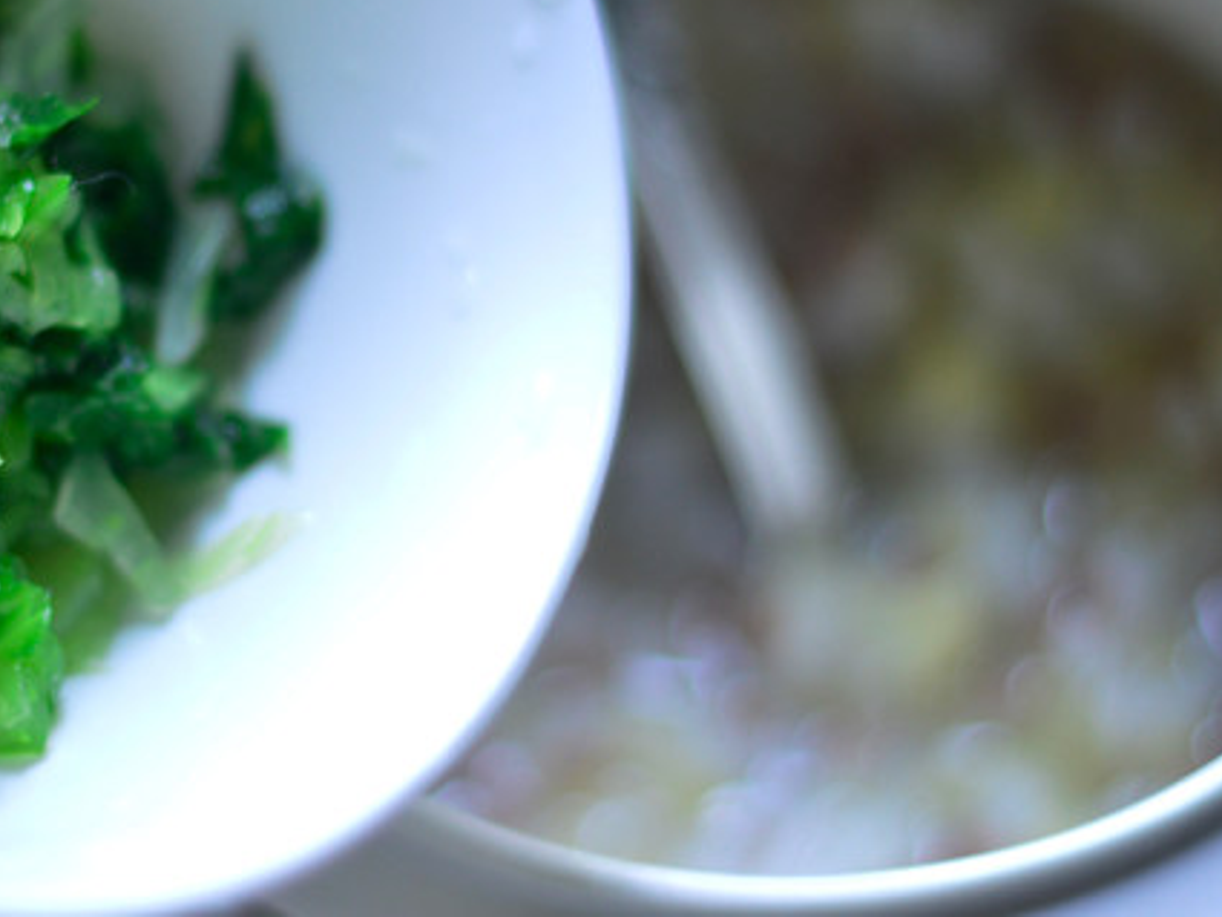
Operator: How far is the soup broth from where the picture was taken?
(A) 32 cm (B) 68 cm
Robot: A
